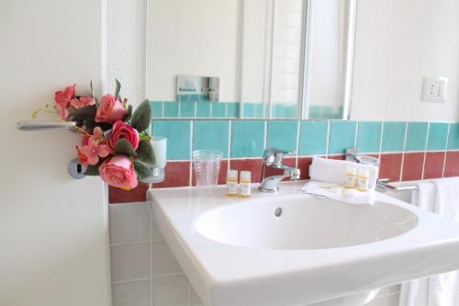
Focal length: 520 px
**When you look at this photo, can you tell me which of the two, the white towel at (339,193) or the flower arrangement, is positioned farther away from the camera that took it?**
The white towel sits farther back.

**How far back is the spot at pixel (443,107) relative to the clear drinking glass at (207,169), as seen by the camera? Use meters.**
That's about 0.32 m.

**What is the depth value of the small toiletry bottle at (245,184)? Use meters.**
Looks like 1.18 m.

**Does the folded white towel at (338,171) lie beyond 0.7 m of the camera? Yes or no?**
yes

**Find the real distance, not the image one, between the spot at pixel (65,197) and the flower arrangement at (108,134). Use meters.**
Just about 0.17 m.

**Length of the straight line joining the folded white towel at (338,171) and the small toiletry bottle at (245,184)? Use meters.**
Around 0.26 m.

**Estimate how far from the lens the spot at pixel (65,197) is. Use meters.**
I'd say 1.05 m.

**I need the actual distance from the spot at pixel (316,4) to the white towel at (339,193), not the on-screen one. Use meters.**
Just about 0.49 m.

